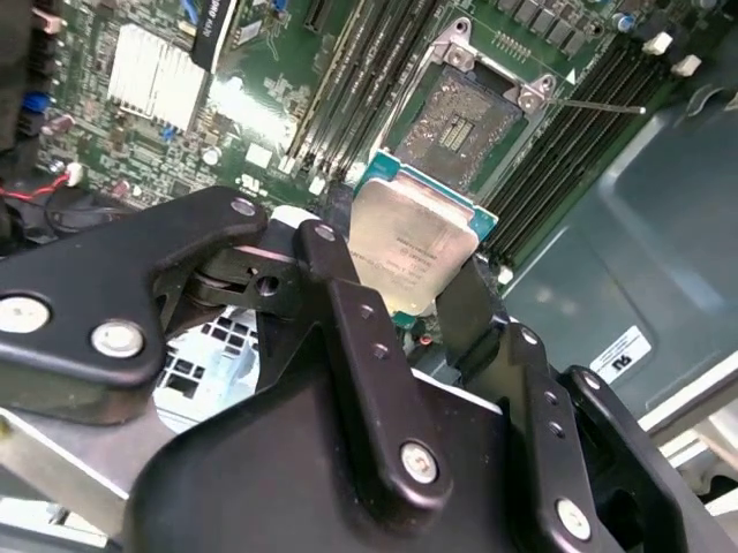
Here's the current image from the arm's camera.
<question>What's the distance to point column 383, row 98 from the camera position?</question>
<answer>About 10 inches</answer>
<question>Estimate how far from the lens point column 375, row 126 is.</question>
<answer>About 10 inches</answer>
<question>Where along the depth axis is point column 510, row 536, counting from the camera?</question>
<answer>About 3 inches</answer>
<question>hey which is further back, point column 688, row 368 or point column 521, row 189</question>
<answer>Point column 521, row 189</answer>
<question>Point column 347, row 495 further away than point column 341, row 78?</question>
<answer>No</answer>
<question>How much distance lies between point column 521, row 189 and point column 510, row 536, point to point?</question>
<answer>About 9 inches</answer>
